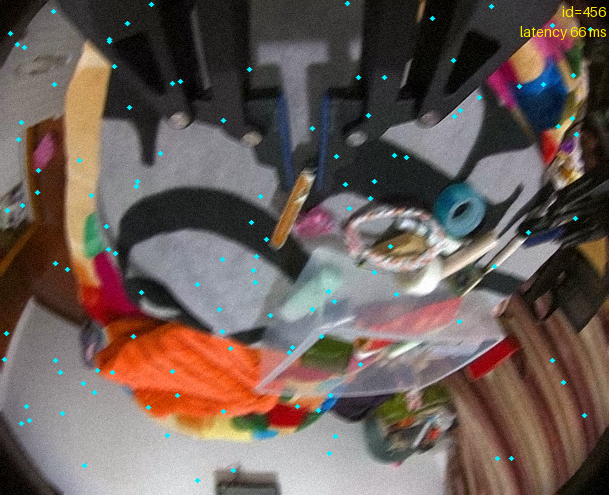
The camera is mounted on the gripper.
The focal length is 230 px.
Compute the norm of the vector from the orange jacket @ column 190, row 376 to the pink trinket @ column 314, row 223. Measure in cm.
43.5 cm.
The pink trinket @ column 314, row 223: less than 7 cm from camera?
No.
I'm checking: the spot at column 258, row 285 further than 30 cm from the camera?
No.
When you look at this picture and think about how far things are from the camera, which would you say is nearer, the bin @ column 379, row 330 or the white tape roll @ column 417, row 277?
The bin.
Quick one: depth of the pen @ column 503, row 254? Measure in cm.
20.5 cm.
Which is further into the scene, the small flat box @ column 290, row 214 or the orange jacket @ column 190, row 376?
The orange jacket.
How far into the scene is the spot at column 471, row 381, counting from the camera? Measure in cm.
127.8 cm.
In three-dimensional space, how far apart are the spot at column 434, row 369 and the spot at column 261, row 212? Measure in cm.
32.5 cm.
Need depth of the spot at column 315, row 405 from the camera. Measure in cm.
68.7 cm.
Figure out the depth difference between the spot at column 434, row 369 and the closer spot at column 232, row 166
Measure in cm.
14.5 cm.
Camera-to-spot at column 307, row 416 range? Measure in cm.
68.5 cm.
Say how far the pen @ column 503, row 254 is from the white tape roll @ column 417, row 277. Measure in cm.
15.3 cm.
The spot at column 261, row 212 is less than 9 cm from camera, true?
No.
